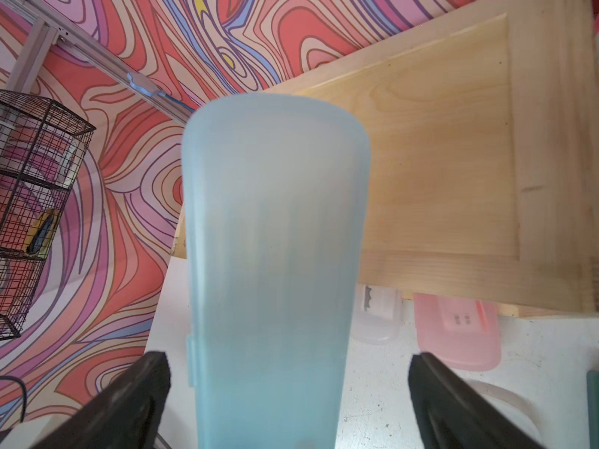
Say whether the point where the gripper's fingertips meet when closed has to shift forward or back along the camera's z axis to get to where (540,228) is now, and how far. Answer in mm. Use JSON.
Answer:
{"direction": "forward", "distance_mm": 24}

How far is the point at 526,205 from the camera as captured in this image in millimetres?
126

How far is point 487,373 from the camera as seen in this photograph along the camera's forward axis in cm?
27.9

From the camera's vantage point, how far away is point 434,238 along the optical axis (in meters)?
0.15

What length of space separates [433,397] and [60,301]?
0.73m

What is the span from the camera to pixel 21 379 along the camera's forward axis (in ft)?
1.60

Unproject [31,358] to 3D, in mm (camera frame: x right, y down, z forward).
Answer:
(-551, 256, 499)

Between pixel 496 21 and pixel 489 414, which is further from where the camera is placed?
pixel 496 21

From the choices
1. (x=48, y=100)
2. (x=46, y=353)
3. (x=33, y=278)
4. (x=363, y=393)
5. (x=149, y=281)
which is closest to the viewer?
(x=363, y=393)

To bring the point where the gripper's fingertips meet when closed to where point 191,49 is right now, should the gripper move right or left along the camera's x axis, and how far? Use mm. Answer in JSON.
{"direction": "left", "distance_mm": 234}

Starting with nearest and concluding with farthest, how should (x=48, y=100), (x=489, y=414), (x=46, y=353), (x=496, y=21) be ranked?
(x=489, y=414), (x=496, y=21), (x=48, y=100), (x=46, y=353)

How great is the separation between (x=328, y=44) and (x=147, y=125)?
19.90 inches

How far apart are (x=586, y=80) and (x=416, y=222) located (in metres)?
0.09

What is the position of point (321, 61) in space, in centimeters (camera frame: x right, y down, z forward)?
(4.2, -29.7, 49.3)

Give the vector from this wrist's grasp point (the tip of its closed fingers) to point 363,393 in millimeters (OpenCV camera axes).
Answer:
(86, 157, 238)

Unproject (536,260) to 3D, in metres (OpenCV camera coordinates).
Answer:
(0.108, 0.016, 0.118)

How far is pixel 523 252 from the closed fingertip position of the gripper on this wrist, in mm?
118

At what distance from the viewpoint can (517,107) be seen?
0.457 ft

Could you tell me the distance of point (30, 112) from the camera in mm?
446

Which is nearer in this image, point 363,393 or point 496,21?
point 496,21

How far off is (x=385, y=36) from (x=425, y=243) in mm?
407

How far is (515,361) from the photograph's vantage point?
270mm

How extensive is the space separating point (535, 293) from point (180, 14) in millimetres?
629

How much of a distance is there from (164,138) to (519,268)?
79.3 centimetres

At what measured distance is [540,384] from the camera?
25.6 cm

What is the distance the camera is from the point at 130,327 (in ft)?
2.11

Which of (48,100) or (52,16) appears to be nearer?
(48,100)
